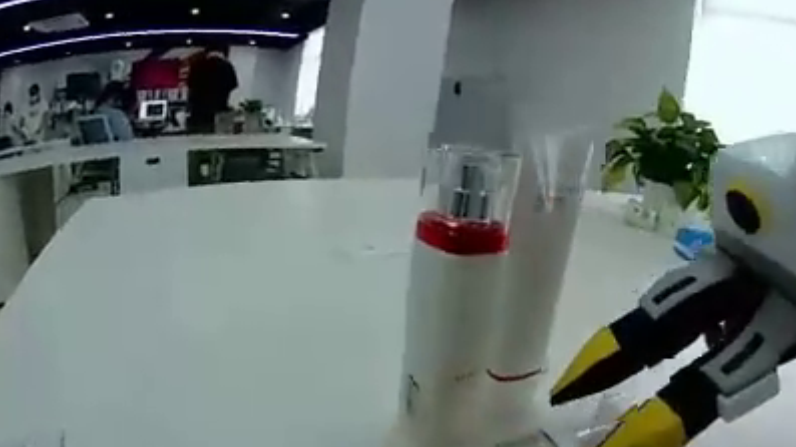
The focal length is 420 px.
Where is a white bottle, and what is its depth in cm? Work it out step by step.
Location: (460, 231)
Endpoints: (408, 293), (495, 304)
Span in the image = √((495 - 408)² + (304 - 293)²) = 88 px
Physical span ≈ 4.4 cm
Distance = focal length · physical span / span in the image = 420 · 4.4 / 88 = 21.0 cm
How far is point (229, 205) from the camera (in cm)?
67.8
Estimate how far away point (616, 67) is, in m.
2.337
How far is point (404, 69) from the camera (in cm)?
239.1
